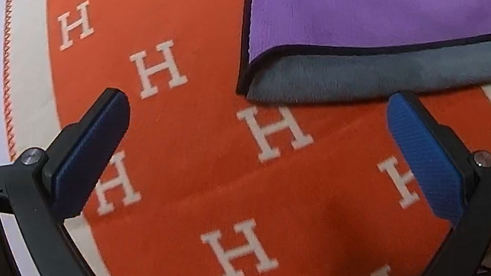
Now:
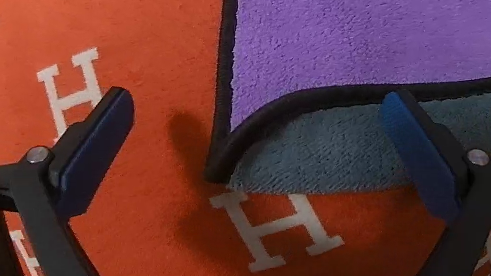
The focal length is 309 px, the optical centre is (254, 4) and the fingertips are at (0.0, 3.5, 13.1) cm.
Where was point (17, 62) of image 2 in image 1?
[112, 52]
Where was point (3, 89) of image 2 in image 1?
[99, 69]
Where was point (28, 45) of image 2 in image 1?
[121, 43]
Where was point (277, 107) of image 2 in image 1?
[270, 53]
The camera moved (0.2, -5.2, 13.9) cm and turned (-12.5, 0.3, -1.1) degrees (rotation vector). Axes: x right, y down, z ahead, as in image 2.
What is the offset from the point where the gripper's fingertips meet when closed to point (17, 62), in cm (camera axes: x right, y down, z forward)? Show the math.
Match in image 1: (112, 52)
Lens distortion: too large to triangulate
Depth ≈ 14.3 cm
Right of the camera ≈ -14.4 cm
Down from the camera ≈ 3.6 cm
From the fingertips = (right, down, depth) − fingertips = (-14.4, 3.6, 14.3) − (0.0, 3.5, 13.1) = (-14.4, 0.1, 1.2) cm
If I closed now, would that point be between the fingertips? no
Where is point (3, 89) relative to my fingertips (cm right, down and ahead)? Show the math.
Match in image 1: (99, 69)
Lens distortion: too large to triangulate
Depth ≈ 13.8 cm
Right of the camera ≈ -15.6 cm
Down from the camera ≈ 5.3 cm
From the fingertips = (right, down, depth) − fingertips = (-15.6, 5.3, 13.8) − (0.0, 3.5, 13.1) = (-15.6, 1.8, 0.7) cm
If I closed now, would that point be between the fingertips? no
